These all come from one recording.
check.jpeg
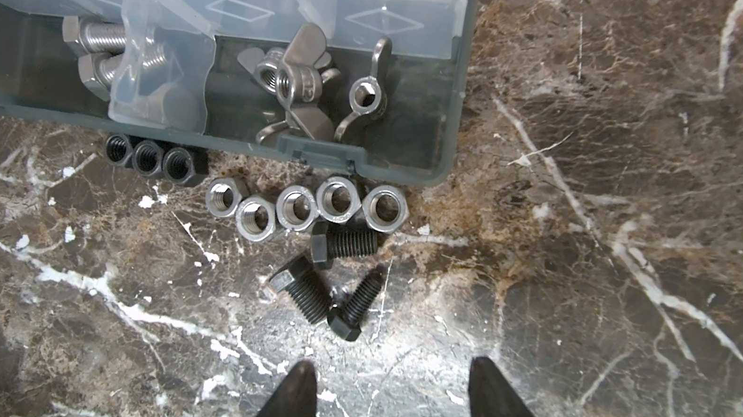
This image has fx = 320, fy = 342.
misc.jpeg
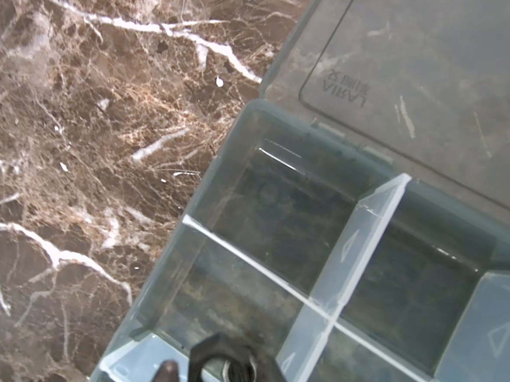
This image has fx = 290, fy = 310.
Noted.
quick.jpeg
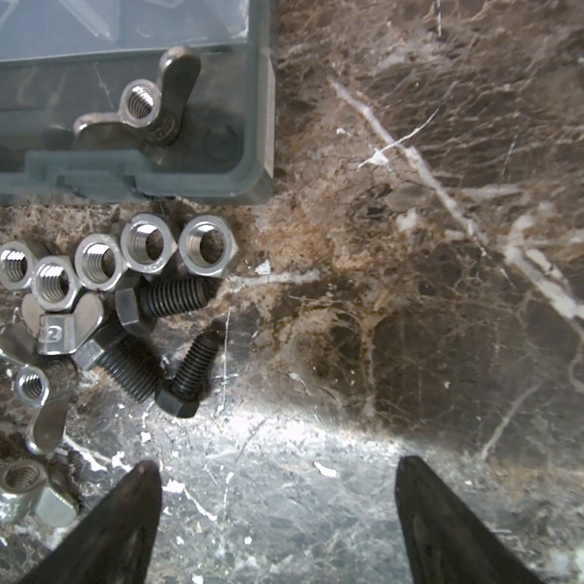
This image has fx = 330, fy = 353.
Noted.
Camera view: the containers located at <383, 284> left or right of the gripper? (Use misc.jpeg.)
right
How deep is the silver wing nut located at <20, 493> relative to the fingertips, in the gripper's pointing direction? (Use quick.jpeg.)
36 mm
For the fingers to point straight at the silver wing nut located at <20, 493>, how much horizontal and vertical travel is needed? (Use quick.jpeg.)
left by 120 mm; down by 60 mm
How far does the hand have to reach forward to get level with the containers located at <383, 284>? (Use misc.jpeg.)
67 mm
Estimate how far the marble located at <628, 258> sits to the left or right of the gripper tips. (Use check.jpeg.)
right by 119 mm
